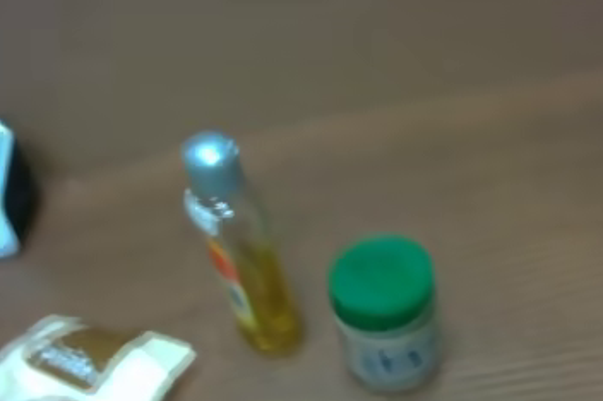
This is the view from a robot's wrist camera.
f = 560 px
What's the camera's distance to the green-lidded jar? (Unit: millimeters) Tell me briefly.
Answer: The green-lidded jar is at a depth of 340 millimeters.
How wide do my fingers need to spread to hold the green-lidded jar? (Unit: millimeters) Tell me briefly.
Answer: To fit around the green-lidded jar, the fingers should spread 59 millimeters.
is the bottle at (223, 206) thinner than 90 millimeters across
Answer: Yes
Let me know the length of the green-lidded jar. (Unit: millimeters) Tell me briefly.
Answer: The longest measurement of the green-lidded jar is around 101 millimeters.
